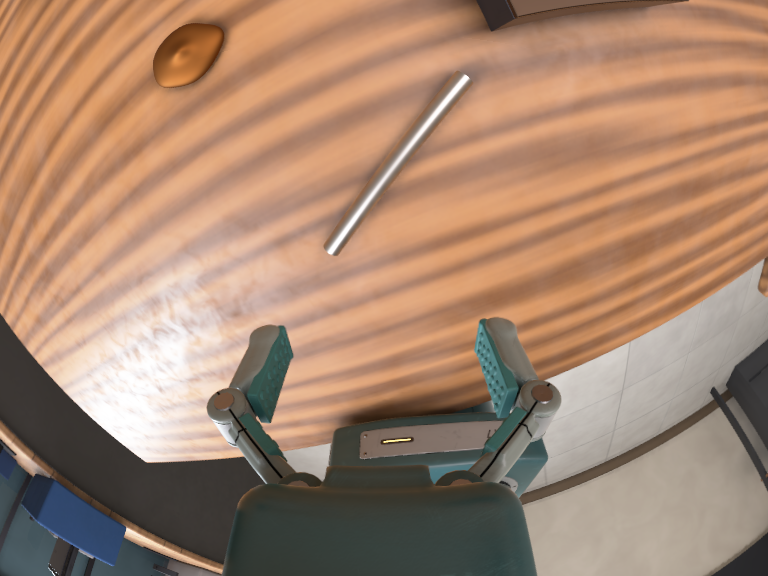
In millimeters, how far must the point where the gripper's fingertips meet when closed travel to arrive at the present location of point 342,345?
239

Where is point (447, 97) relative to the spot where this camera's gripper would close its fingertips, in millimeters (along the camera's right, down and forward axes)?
(46, -155, 84)

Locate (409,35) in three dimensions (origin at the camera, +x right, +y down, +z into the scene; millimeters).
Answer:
(19, -187, 190)

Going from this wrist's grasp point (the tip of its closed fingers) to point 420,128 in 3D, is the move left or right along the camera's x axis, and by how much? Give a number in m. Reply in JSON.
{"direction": "right", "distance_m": 0.027}

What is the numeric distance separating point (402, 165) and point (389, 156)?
1.2cm

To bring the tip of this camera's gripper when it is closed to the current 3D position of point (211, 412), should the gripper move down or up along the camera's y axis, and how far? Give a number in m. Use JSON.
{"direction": "down", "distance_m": 0.018}

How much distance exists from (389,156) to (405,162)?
1.3cm

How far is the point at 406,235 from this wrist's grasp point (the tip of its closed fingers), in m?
0.175

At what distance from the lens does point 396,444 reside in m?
0.365

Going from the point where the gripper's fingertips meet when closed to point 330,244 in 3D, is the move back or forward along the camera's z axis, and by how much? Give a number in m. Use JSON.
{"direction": "forward", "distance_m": 0.150}

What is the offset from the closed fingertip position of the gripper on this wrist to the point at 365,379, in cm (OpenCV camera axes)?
(-2.2, 9.2, 26.1)

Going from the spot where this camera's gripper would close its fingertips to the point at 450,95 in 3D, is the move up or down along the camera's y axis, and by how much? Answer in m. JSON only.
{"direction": "up", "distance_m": 0.157}

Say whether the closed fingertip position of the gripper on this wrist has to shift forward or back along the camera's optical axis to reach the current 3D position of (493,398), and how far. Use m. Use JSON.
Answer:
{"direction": "back", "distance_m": 0.021}

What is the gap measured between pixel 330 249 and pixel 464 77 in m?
0.174

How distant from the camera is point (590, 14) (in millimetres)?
163

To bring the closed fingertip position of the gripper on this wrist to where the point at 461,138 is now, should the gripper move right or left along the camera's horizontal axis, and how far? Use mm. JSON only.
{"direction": "right", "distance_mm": 62}

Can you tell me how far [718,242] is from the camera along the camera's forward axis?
0.887 ft

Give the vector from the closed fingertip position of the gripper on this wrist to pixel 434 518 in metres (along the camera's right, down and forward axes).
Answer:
(0.009, 0.021, -0.073)

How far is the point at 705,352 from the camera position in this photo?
1.500 metres

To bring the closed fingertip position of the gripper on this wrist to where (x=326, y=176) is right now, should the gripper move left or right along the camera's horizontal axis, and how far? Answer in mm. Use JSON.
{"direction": "left", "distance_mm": 46}
